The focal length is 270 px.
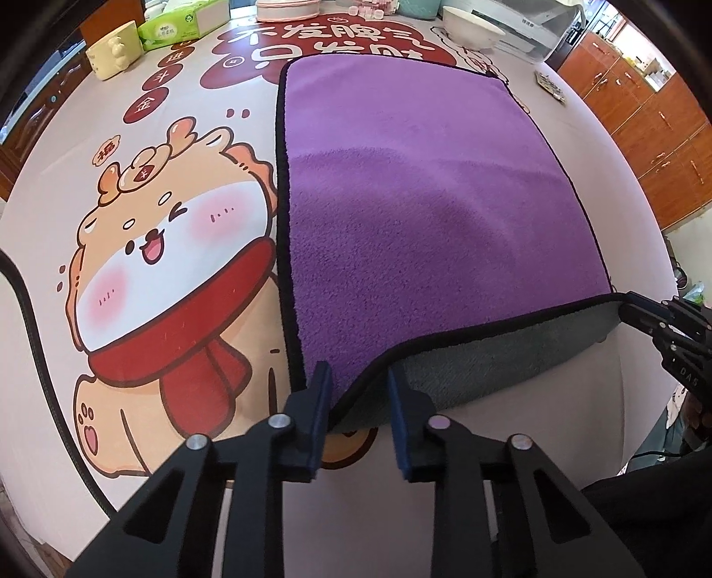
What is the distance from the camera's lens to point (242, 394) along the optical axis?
0.126 m

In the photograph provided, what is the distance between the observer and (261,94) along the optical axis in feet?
0.588

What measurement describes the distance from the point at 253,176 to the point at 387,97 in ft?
0.460

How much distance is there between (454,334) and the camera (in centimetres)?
12.6

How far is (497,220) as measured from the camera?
17.1 cm

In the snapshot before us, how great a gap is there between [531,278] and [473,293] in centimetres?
5.7

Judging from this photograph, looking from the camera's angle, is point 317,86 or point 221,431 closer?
point 221,431

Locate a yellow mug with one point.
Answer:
[111,55]

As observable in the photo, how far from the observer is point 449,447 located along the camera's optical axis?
0.065m

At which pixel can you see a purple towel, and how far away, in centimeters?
(422, 213), 16.1 centimeters

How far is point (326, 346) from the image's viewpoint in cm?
13.3

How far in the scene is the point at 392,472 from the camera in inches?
4.95

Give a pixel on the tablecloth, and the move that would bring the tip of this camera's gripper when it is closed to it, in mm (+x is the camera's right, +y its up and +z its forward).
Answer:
[133,249], offset (-144, 69, 3)

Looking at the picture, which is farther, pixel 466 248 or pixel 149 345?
pixel 466 248

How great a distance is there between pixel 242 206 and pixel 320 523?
0.625ft

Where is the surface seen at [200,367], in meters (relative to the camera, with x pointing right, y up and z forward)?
(-0.081, -0.035, 0.125)

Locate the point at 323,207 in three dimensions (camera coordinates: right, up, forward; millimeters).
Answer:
(-18, 54, 152)

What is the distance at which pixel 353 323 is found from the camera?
0.138 metres

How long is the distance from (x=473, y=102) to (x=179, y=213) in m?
0.291

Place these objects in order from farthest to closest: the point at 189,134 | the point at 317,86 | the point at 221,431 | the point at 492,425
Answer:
the point at 317,86 > the point at 189,134 > the point at 492,425 > the point at 221,431
